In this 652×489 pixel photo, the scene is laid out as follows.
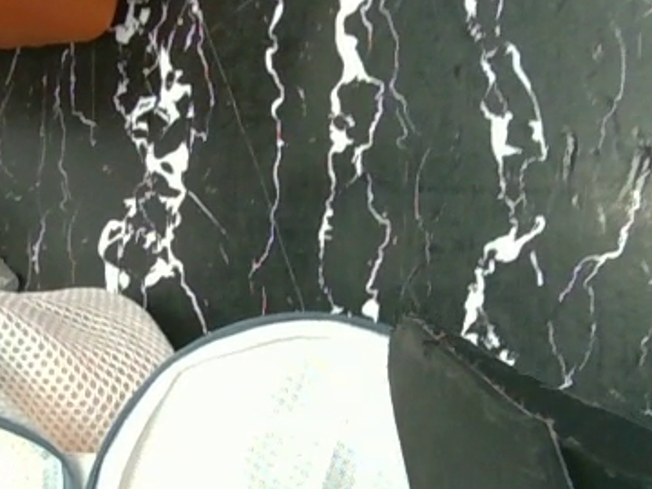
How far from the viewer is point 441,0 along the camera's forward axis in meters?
0.306

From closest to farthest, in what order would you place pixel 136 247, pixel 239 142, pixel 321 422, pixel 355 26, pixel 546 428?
pixel 546 428
pixel 321 422
pixel 355 26
pixel 239 142
pixel 136 247

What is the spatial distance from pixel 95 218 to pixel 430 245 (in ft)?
0.601

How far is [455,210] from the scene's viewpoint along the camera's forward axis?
0.296m

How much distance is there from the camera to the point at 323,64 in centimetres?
33.0

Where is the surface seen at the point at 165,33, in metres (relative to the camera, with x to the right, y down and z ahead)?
(-0.079, -0.104, 0.378)

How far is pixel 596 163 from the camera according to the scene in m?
0.272

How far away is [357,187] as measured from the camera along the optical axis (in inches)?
12.47

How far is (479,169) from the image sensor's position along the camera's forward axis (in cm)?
29.2

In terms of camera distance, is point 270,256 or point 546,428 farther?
point 270,256

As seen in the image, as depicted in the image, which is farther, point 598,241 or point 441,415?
point 598,241

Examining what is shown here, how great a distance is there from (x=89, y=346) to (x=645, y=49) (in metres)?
0.219

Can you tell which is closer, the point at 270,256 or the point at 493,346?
the point at 493,346

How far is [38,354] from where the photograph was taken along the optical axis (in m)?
0.277

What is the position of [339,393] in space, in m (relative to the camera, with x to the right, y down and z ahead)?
(0.003, 0.051, 0.272)

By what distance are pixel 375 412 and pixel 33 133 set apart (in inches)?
10.55

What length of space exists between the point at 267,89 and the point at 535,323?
14.9 centimetres

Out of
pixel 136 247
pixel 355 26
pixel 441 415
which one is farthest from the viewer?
pixel 136 247

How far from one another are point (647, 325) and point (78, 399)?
193 mm

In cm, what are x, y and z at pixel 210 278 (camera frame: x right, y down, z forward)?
(-5.3, 1.5, 35.1)

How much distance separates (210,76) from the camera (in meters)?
0.361

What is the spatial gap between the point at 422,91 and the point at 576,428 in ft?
0.746

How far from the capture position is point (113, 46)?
1.301ft
